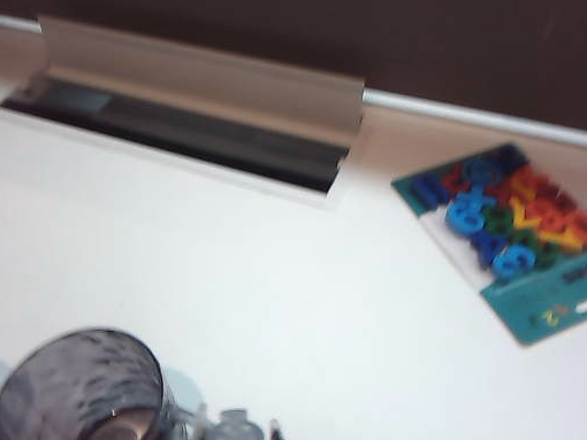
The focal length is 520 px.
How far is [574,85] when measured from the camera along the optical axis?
0.45 metres

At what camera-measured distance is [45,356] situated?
25.3 centimetres

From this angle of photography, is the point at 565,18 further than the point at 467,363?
Yes

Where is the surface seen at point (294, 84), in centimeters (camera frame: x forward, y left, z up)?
(50.4, 0.0, 13.0)

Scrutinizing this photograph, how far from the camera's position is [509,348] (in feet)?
1.17

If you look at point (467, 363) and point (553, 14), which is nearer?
point (467, 363)

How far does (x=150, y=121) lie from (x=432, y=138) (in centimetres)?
28.2

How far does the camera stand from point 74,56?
590mm

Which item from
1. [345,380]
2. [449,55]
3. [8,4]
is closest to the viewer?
[345,380]

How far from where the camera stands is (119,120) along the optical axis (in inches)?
21.24

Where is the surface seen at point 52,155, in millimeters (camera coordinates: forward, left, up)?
(503, 231, 62)

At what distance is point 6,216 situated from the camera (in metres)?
0.45

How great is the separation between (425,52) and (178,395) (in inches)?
14.00

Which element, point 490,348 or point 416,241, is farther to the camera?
point 416,241

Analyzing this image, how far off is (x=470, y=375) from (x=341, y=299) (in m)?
0.10

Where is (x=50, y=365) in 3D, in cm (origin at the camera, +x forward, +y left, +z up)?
(25.7, 12.1, -7.2)

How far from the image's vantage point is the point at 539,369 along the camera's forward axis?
1.133ft

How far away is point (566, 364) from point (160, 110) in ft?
1.42

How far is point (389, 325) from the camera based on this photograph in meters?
0.37

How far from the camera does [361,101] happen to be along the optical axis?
492 mm

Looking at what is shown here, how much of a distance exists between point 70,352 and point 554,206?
0.37 metres

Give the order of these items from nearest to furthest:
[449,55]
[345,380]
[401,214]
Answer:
[345,380]
[401,214]
[449,55]

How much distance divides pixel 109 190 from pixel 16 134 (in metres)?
0.14
